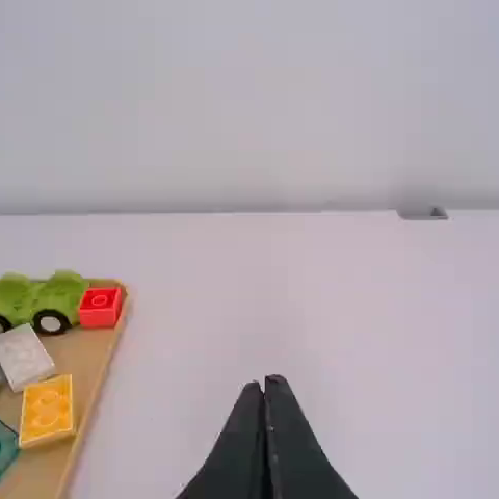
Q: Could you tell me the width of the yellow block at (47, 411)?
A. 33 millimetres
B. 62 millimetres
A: A.
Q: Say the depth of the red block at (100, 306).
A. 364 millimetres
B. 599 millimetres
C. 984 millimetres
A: A.
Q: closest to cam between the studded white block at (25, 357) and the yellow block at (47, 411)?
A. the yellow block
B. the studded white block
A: A.
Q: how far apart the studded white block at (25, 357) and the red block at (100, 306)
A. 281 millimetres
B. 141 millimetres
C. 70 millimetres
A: C.
